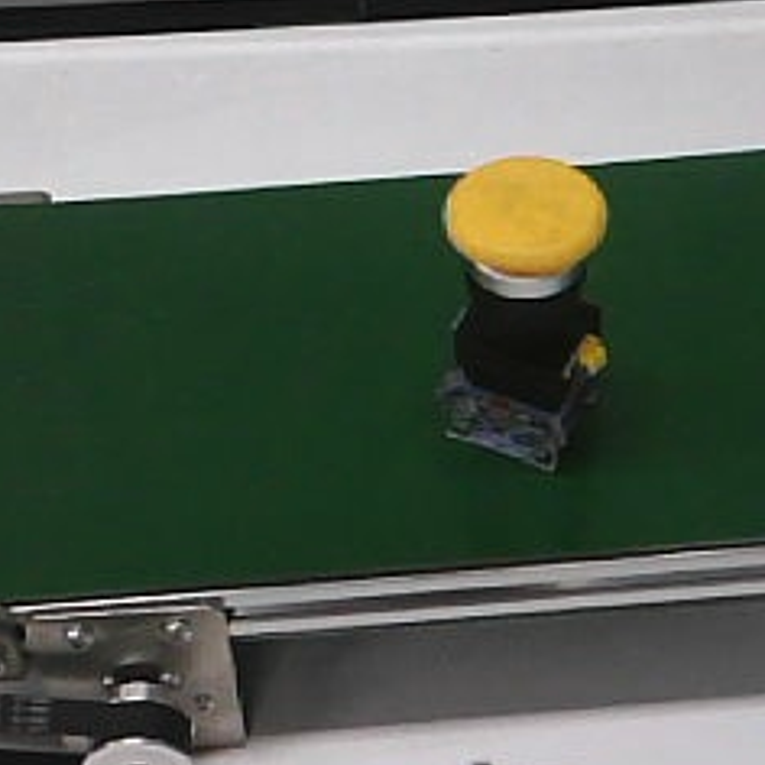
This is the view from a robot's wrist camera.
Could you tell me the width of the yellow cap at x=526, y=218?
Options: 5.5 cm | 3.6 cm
3.6 cm
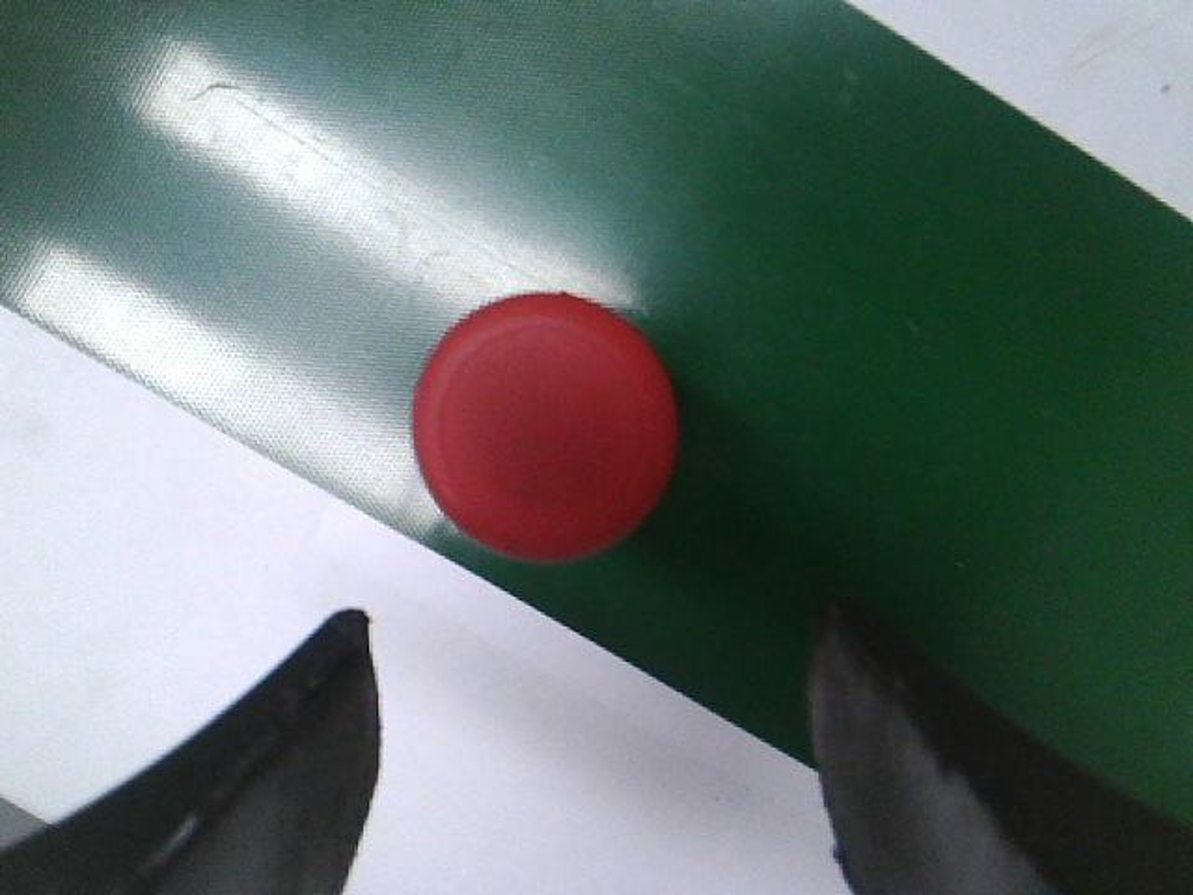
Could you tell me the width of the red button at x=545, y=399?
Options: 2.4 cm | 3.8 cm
3.8 cm
